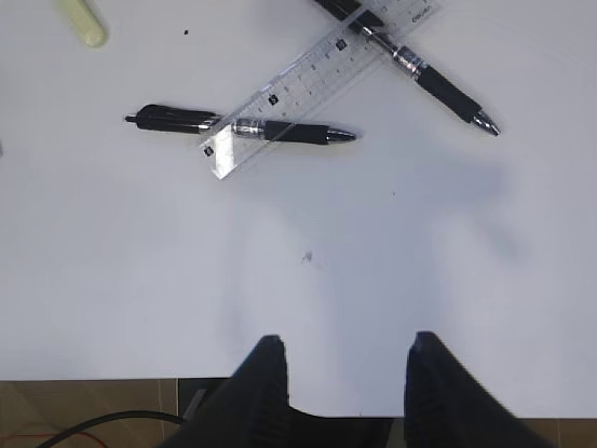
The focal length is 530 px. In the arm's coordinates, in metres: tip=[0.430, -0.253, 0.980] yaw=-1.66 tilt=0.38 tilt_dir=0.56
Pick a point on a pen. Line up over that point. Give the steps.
Pen: pixel (368, 24)
Spot straight below the gripper: (414, 243)
Error right in the picture ≈ -0.028 m
Error up in the picture ≈ 0.123 m
Picture right, in the arm's axes = (cos(yaw), sin(yaw)) = (cos(-1.66), sin(-1.66)) = (-0.089, -0.996)
Picture up, in the arm's axes = (-sin(yaw), cos(yaw)) = (0.996, -0.089)
Move = error right × picture right + error up × picture up = -0.028 × (-0.089, -0.996) + 0.123 × (0.996, -0.089) = (0.125, 0.017) m
Target = tip + move = (0.430, -0.253) + (0.125, 0.017) = (0.555, -0.236) m
Length of the move = √(0.125² + 0.017²) = 0.126 m
Lined up before the move (within 0.02 m)? 0.126 ≥ 0.02, so no
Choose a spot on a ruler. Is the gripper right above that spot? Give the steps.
Ruler: pixel (343, 53)
Spot straight below the gripper: (414, 243)
Error right in the picture ≈ -0.042 m
Error up in the picture ≈ 0.108 m
Picture right, in the arm's axes = (cos(yaw), sin(yaw)) = (cos(-1.66), sin(-1.66)) = (-0.089, -0.996)
Picture up, in the arm's axes = (-sin(yaw), cos(yaw)) = (0.996, -0.089)
Move = error right × picture right + error up × picture up = -0.042 × (-0.089, -0.996) + 0.108 × (0.996, -0.089) = (0.111, 0.032) m
Target = tip + move = (0.430, -0.253) + (0.111, 0.032) = (0.541, -0.221) m
Length of the move = √(0.111² + 0.032²) = 0.116 m
Lined up (within 0.02 m)? 0.116 ≥ 0.02, so no
